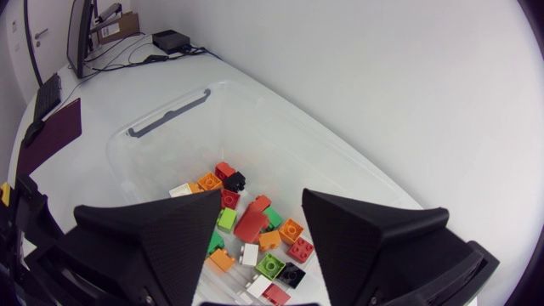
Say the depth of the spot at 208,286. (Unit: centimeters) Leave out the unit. 9.6
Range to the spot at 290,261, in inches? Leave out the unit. 10.2
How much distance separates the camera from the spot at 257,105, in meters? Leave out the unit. 0.240
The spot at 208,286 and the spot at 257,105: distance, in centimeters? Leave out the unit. 20.3
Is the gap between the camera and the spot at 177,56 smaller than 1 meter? yes
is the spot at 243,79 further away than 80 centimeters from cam no
